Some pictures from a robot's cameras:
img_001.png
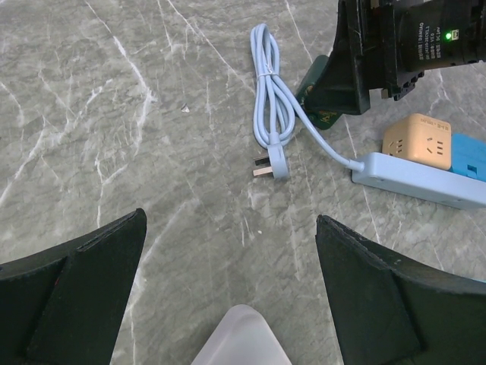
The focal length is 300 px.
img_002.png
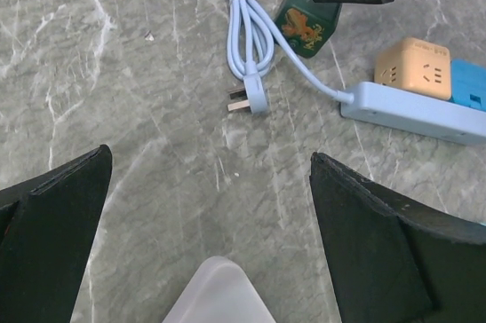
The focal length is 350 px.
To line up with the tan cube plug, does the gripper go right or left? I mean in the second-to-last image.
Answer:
Right
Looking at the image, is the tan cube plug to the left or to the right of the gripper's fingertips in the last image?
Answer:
Right
